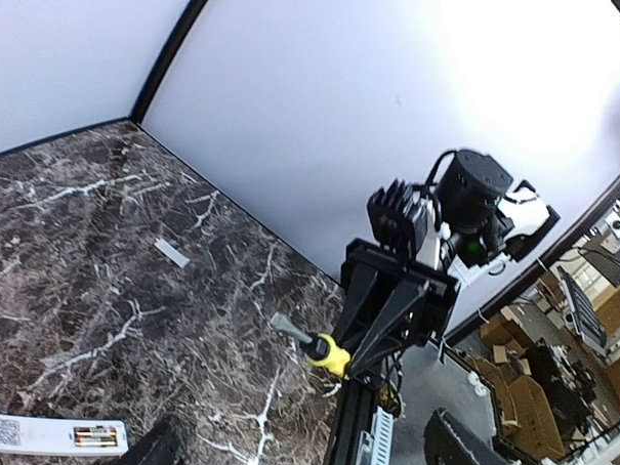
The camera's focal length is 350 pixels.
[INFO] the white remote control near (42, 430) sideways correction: 249 mm to the left
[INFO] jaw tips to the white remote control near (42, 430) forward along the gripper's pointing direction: 86 mm
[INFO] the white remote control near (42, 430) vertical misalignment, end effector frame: 173 mm down
